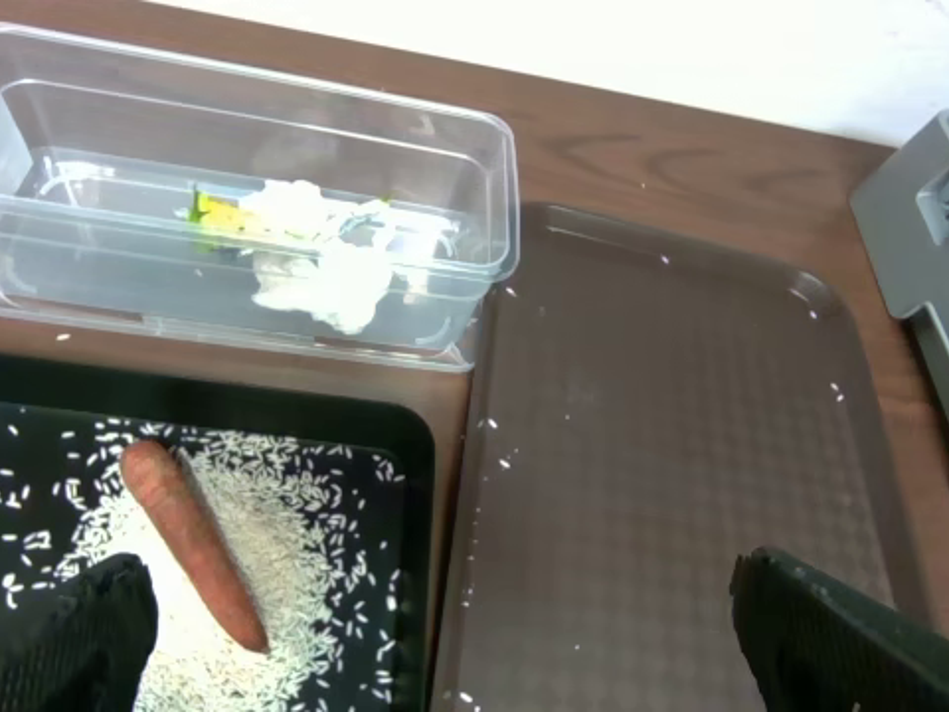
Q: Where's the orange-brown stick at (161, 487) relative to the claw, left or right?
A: For alignment with the orange-brown stick, the direction of travel is left.
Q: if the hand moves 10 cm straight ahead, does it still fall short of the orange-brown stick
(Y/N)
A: Y.
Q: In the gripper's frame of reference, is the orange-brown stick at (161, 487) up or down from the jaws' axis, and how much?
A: In gripper coordinates, the vertical correction needed to align with the orange-brown stick at (161, 487) is 12.6 cm down.
